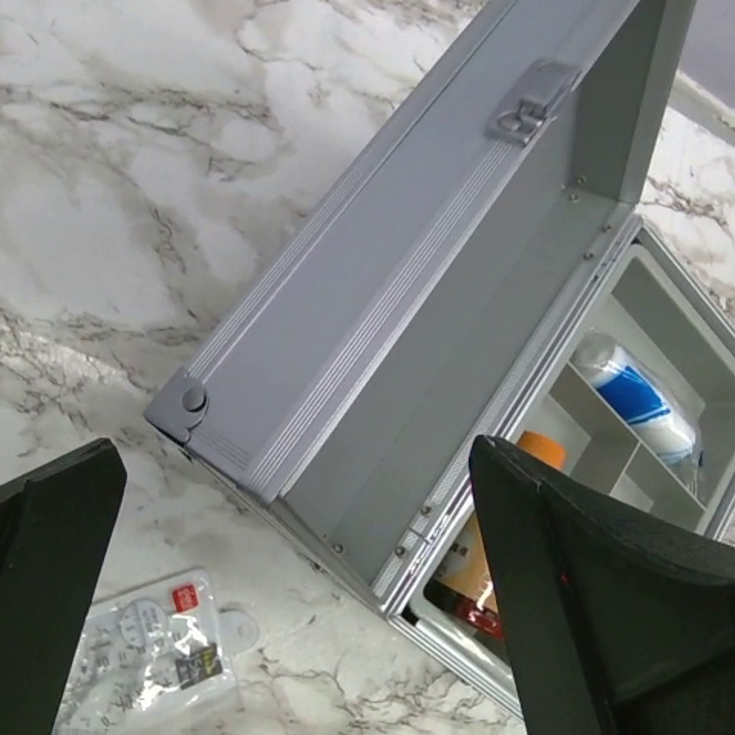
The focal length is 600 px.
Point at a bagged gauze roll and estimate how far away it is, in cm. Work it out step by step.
Position in the image: (633, 391)
Edges: (620, 417), (659, 382)
Size in the image = √((659 - 620)² + (417 - 382)²) = 52 px
Actual size ≈ 2.8 cm
Depth = focal length · actual size / size in the image = 600 · 2.8 / 52 = 32.3 cm
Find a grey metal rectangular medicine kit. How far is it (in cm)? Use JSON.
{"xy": [346, 463], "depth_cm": 25.9}
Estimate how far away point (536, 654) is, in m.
0.11
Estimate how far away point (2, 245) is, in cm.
31.4
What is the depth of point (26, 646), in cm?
10.0
